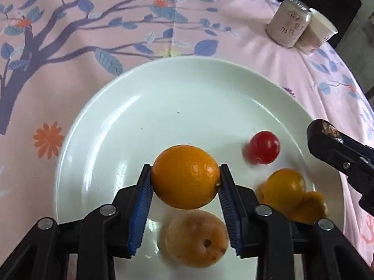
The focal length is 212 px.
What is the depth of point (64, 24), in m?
0.23
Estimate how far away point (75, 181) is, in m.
0.12
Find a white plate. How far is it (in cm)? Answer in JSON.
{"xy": [174, 85], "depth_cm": 19.6}
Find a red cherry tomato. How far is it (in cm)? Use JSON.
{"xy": [264, 147], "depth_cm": 17.5}
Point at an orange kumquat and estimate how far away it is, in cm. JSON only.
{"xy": [186, 176], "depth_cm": 10.0}
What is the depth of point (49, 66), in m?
0.19
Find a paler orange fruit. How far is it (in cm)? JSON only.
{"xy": [195, 238], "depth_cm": 11.1}
